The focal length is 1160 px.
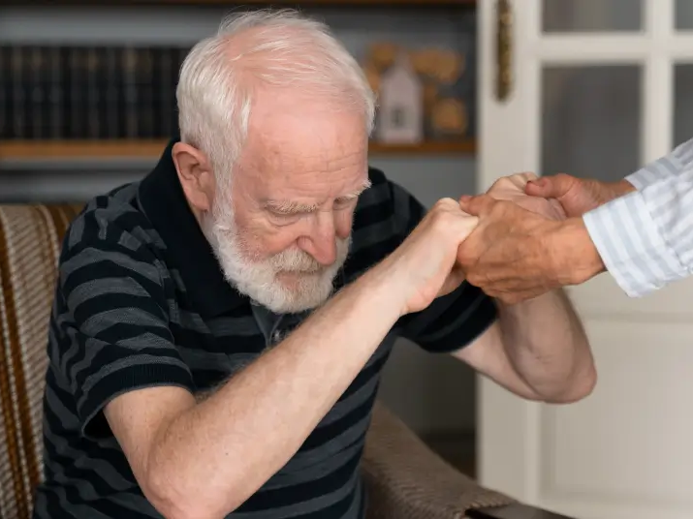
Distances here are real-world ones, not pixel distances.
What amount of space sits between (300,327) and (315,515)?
1.21ft

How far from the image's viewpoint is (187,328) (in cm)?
137

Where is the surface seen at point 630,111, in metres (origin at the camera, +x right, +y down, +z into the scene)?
(0.61, -0.32, 2.49)

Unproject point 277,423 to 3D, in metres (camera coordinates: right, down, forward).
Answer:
(-0.07, 0.16, 1.13)

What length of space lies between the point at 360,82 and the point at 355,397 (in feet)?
1.33

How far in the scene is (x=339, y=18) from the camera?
370cm

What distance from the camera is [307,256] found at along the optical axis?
133 cm

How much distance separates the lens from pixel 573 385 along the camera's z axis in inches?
60.6

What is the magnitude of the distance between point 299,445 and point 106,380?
21cm

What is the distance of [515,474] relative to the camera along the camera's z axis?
2577 millimetres

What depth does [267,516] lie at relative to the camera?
1.41 meters

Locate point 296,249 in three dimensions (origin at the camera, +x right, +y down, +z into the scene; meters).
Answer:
(-0.06, -0.01, 1.32)

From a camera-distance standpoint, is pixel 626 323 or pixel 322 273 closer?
pixel 322 273

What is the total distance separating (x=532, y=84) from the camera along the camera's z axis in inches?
97.9

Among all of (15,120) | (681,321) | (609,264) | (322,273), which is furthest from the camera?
(15,120)

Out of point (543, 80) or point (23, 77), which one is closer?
point (543, 80)

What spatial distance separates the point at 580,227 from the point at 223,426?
0.40 m

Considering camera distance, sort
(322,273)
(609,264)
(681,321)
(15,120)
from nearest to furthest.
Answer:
(609,264) → (322,273) → (681,321) → (15,120)

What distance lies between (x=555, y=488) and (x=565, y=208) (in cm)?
129

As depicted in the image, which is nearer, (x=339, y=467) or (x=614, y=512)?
(x=339, y=467)

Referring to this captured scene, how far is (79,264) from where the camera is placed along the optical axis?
4.31 ft

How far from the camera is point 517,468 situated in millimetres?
2569

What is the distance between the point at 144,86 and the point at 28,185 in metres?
0.53
